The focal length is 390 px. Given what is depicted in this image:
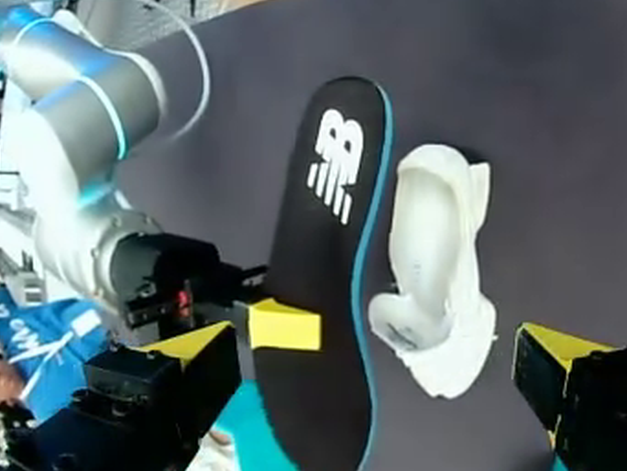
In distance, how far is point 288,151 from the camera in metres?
0.553

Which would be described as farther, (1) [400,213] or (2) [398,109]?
(2) [398,109]

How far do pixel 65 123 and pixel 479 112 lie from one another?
1.444 ft

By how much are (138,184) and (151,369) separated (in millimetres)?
801

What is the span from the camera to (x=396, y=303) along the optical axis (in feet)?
1.157

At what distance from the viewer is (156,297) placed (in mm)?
238

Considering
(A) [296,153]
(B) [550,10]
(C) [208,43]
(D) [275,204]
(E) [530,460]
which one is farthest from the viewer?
(C) [208,43]

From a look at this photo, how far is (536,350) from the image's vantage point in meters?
0.087

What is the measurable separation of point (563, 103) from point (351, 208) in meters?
0.320

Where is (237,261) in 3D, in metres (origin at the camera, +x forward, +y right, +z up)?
(0.628, -0.125, -0.043)

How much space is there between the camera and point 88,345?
1.191 m

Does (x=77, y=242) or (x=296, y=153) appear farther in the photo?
(x=77, y=242)

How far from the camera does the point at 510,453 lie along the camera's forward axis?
41.4cm

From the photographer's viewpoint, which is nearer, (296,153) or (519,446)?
(296,153)

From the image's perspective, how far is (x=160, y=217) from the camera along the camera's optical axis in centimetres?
74.2

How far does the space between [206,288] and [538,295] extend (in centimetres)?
35.1

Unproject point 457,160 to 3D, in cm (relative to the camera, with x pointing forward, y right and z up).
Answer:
(35.4, 13.9, 7.2)

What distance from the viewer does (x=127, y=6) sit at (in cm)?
222.2

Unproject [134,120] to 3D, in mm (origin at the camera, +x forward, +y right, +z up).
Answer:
(353, -185, 109)

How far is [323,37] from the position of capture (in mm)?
504

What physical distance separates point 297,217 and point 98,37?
127.65 inches

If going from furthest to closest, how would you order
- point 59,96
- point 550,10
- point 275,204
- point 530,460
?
1. point 275,204
2. point 530,460
3. point 550,10
4. point 59,96

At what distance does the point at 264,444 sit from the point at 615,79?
684 mm
